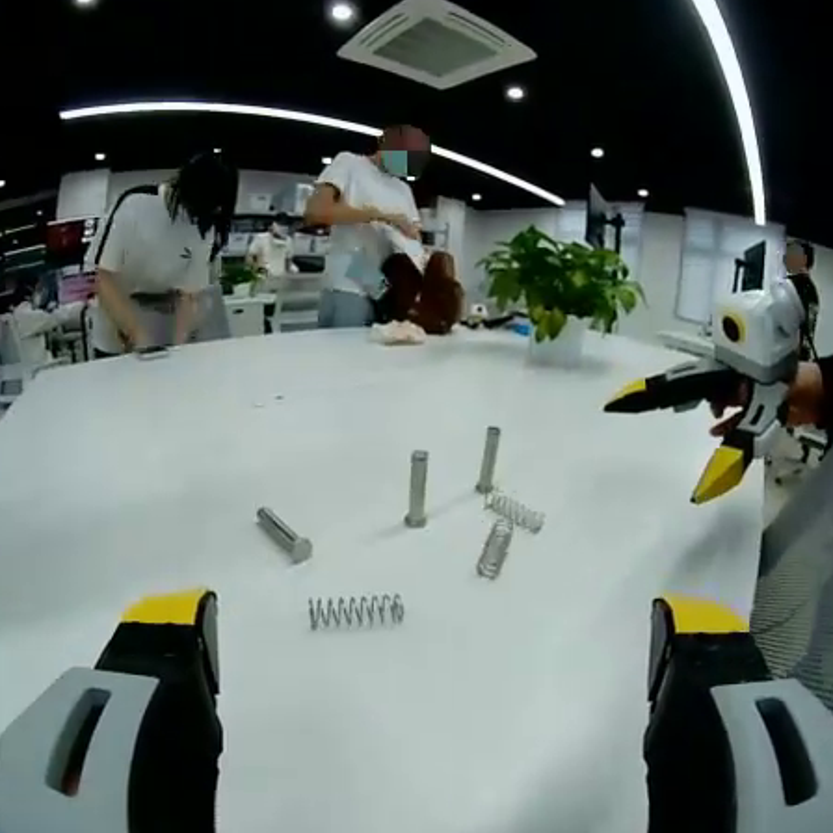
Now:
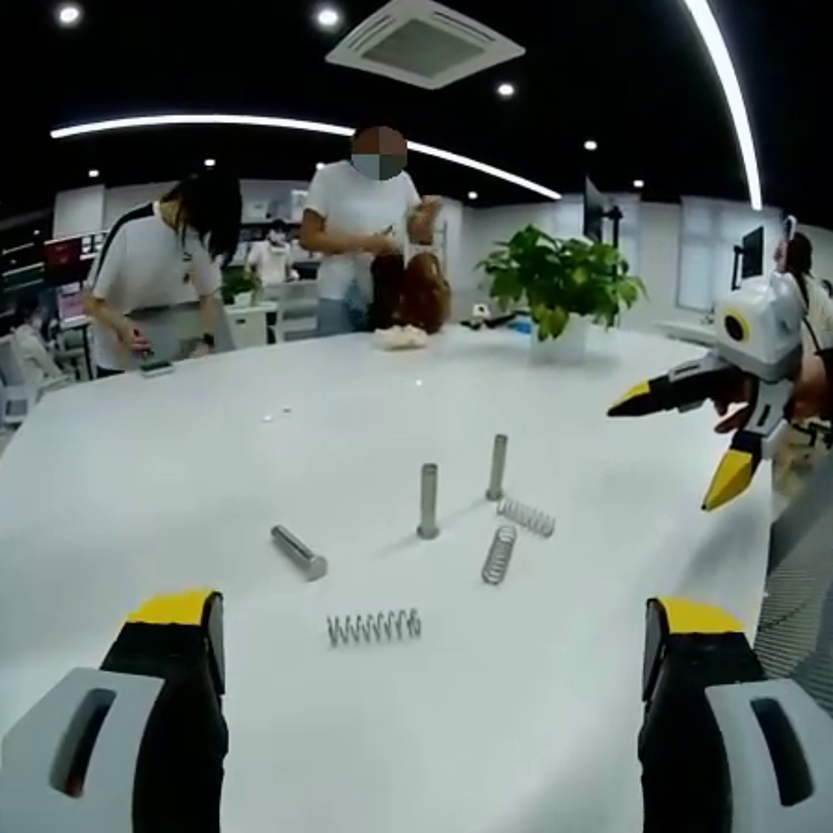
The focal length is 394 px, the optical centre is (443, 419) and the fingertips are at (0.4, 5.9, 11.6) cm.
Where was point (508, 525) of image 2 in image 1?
[500, 519]
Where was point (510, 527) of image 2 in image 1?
[502, 521]
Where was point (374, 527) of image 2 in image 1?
[362, 513]
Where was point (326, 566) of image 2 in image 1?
[310, 549]
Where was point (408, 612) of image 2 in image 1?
[391, 597]
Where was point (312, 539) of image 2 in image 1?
[297, 522]
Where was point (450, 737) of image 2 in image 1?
[431, 726]
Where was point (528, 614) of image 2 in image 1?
[519, 608]
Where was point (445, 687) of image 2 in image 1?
[428, 675]
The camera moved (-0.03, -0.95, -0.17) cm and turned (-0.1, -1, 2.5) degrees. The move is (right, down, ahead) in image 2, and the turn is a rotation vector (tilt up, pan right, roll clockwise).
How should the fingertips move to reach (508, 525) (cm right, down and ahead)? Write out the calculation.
Same point in image 1: (500, 519)
Lens distortion: small
Corrected for the turn = (500, 519) rotated by (0.1, 1, -2.5) degrees = (511, 516)
Shift in y = 516 - 525 = -9 px, too small to triangulate
Depth ≈ 30.4 cm
Right of the camera ≈ 5.2 cm
Down from the camera ≈ 8.4 cm
Offset = (right, down, depth) - fingertips = (5.2, 8.4, 30.4) - (0.4, 5.9, 11.6) = (4.8, 2.5, 18.8) cm
Is that point where the fingertips would close? no
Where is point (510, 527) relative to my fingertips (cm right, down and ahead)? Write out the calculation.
Same point in image 1: (502, 521)
Lens distortion: too large to triangulate
Depth ≈ 30.1 cm
Right of the camera ≈ 5.3 cm
Down from the camera ≈ 8.5 cm
Offset = (right, down, depth) - fingertips = (5.3, 8.5, 30.1) - (0.4, 5.9, 11.6) = (4.9, 2.6, 18.5) cm
Is that point where the fingertips would close? no
